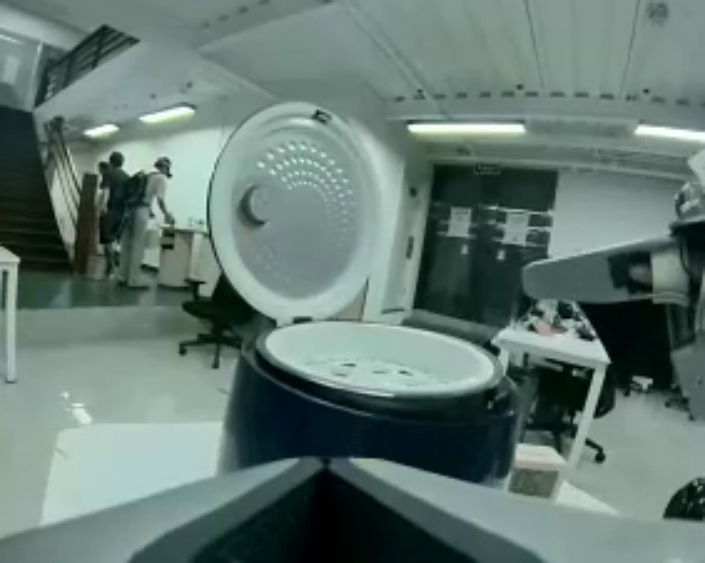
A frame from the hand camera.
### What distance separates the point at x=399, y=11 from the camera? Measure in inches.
It's about 94 in away.

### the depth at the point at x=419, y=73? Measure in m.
The camera is 3.33 m from the point at x=419, y=73.

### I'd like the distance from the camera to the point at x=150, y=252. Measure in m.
Maybe 4.31 m.

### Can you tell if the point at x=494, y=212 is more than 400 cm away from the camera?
yes

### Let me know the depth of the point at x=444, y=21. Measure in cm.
Somewhere near 244 cm.

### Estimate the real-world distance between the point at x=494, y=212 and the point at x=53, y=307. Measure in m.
5.25 m

